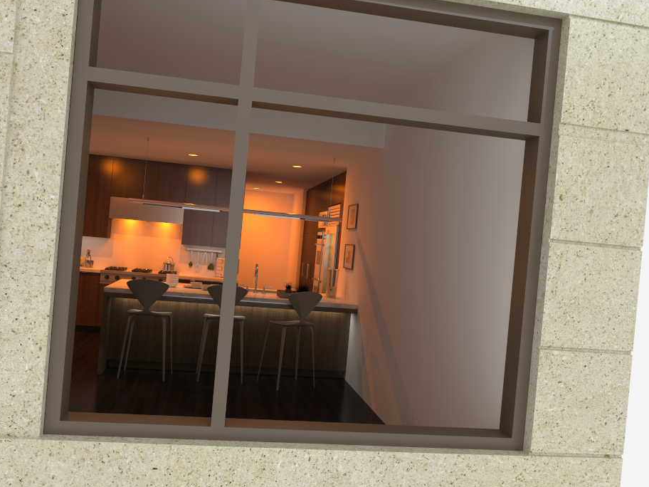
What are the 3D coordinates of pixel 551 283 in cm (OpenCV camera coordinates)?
(113, 20, 312)

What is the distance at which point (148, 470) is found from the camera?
9.30 ft

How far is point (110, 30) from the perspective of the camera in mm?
4754

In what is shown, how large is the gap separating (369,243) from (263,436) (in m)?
3.95

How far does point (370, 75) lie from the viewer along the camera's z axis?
533 cm

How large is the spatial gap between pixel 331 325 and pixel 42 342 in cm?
473

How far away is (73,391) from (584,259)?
4695 mm

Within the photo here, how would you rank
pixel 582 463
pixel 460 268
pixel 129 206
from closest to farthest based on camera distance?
pixel 582 463, pixel 460 268, pixel 129 206

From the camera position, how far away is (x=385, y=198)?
6.28 metres

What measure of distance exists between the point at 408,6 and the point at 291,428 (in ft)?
6.95

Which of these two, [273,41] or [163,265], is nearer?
[273,41]

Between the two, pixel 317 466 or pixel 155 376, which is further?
pixel 155 376

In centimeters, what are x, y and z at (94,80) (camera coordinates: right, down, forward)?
(-103, -73, 286)

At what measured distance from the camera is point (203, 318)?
23.1ft

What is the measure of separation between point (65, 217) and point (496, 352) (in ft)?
7.83

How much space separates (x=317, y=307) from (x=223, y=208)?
1.58 metres

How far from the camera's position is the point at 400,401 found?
5.24m

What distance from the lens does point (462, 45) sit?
436 cm

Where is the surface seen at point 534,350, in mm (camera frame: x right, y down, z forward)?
(1062, 543, 3174)

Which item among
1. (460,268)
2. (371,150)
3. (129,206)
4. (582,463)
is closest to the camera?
(582,463)

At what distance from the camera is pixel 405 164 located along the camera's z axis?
5.71 meters

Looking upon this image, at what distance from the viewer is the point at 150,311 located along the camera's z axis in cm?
651

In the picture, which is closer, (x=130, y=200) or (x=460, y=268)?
(x=460, y=268)
